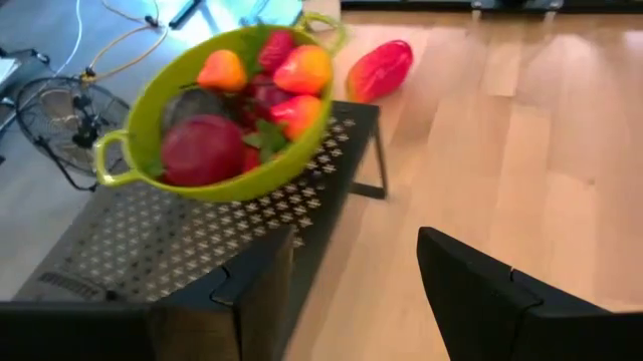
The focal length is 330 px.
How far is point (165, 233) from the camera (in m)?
0.259
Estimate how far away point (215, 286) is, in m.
0.064
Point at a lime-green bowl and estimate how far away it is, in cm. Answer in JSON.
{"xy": [251, 185], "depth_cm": 18.8}
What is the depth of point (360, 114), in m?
0.281
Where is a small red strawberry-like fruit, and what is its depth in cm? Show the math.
Position in the image: (277, 48)
Opposite edges: (263, 68), (289, 31)
Span in pixels = √((289 − 263)² + (68 − 31)²) = 45 px
True span ≈ 3.4 cm
Distance = focal length × true span ÷ span in pixels = 330 × 3.4 ÷ 45 = 24.9 cm
